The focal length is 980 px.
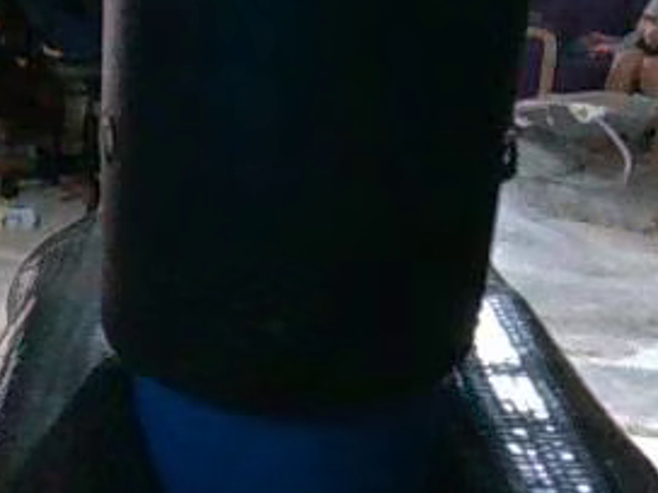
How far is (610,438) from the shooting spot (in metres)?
0.068

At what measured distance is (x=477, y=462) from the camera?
0.208ft

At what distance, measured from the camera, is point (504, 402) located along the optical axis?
66mm

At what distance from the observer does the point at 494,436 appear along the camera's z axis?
0.064 metres

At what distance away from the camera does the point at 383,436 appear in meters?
0.062

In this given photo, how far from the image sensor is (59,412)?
0.193 ft

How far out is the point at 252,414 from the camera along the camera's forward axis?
2.38 inches

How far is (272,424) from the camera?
6.0cm
